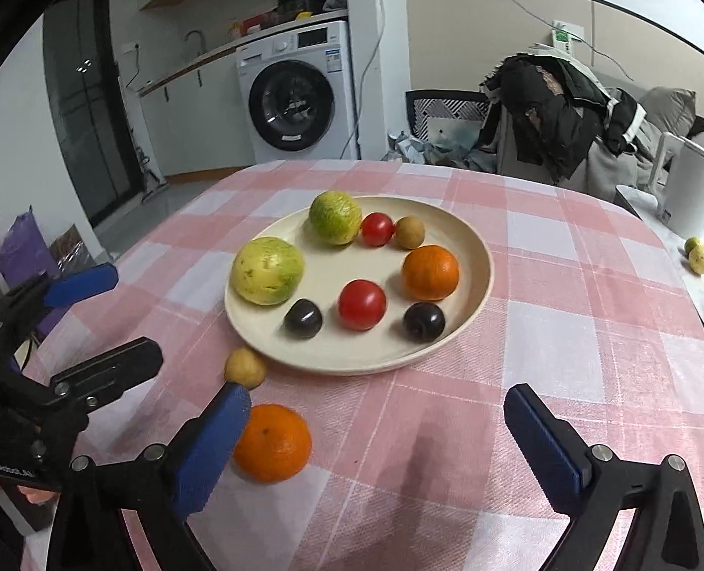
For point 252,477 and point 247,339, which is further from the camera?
point 247,339

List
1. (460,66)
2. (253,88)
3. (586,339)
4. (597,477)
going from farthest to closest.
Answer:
(460,66), (253,88), (586,339), (597,477)

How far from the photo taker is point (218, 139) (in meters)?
1.73

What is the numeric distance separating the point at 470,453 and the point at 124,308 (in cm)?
34.3

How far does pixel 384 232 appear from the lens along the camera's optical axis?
268mm

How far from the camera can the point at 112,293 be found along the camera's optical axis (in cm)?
29.2

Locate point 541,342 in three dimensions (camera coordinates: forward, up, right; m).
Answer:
(0.179, -0.038, 0.128)

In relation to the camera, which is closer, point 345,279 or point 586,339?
point 586,339

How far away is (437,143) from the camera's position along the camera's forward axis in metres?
1.60

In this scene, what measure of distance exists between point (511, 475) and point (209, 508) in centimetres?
16.3

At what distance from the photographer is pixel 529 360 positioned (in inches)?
6.72

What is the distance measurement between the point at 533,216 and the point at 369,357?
26.1 cm

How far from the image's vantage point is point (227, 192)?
45.8 cm

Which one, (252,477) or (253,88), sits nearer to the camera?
(252,477)

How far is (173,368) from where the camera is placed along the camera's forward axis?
0.661 ft

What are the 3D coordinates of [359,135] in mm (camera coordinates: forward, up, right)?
(1375, 729, 27)

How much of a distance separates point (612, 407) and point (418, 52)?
6.690 feet

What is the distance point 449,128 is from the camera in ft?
5.28

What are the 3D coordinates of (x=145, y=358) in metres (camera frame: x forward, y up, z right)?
(0.109, -0.030, -0.090)

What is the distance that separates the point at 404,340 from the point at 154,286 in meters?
0.27

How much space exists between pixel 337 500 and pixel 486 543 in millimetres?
77

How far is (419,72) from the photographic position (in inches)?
61.25

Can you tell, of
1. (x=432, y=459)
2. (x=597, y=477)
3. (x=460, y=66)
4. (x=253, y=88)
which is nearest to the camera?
(x=597, y=477)
